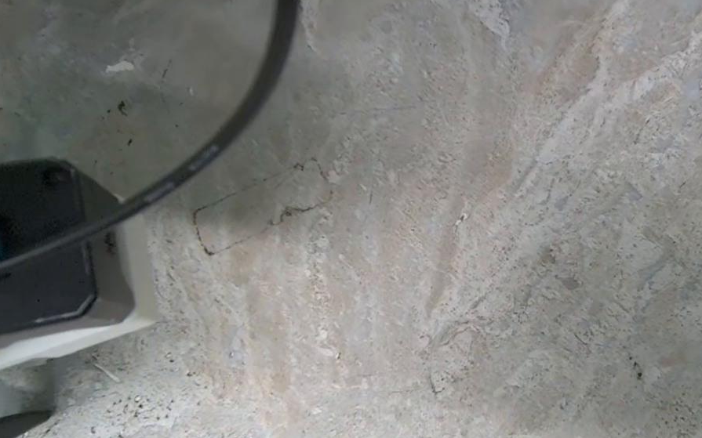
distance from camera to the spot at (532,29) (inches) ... 8.5
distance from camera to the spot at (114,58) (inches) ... 10.1
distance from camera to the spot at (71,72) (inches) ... 10.2
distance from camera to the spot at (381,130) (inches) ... 8.8
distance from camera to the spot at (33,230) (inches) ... 5.5
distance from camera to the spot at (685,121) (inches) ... 7.6
